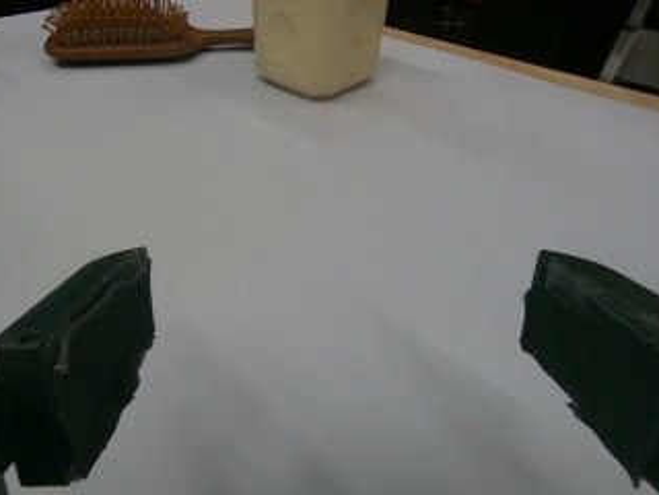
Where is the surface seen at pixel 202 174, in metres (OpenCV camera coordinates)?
(-0.074, -0.043, 0.257)

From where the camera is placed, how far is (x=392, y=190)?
0.843 ft

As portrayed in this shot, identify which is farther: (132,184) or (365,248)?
(132,184)

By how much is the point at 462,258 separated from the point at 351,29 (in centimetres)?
18.9

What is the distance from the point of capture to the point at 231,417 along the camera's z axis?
0.15 meters

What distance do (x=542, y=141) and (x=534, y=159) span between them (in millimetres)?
29

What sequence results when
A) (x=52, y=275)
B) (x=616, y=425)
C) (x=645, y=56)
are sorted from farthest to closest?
1. (x=645, y=56)
2. (x=52, y=275)
3. (x=616, y=425)

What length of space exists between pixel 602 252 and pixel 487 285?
6.9 centimetres

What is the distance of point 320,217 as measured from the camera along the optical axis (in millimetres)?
234

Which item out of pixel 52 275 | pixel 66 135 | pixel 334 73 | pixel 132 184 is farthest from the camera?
pixel 334 73

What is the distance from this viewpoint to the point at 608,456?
0.15 meters

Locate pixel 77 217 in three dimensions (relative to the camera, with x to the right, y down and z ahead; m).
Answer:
(-0.130, -0.015, 0.219)

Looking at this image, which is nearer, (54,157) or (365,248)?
(365,248)

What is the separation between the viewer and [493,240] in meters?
0.23

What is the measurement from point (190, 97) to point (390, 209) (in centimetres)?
18.8

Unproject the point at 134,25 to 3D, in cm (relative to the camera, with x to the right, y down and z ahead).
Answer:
(-16.8, -19.2, 37.2)

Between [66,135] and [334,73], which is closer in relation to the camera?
[66,135]

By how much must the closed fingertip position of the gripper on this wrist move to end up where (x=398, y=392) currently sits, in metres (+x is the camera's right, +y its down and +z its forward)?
(0.025, 0.043, 0.049)

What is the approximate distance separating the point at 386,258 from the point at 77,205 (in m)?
0.16

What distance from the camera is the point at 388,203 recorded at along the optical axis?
0.812 ft

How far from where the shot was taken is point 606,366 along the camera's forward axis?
7.3cm

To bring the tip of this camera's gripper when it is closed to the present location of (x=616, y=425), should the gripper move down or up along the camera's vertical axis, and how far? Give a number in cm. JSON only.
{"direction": "down", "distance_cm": 1.9}

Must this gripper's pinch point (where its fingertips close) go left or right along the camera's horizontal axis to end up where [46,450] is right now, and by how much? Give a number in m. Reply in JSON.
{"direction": "left", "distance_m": 0.040}

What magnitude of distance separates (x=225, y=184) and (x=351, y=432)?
6.10 inches

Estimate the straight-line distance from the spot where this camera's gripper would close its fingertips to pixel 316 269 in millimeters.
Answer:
93

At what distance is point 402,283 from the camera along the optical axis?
0.665 ft

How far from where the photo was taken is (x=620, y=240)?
0.24 m
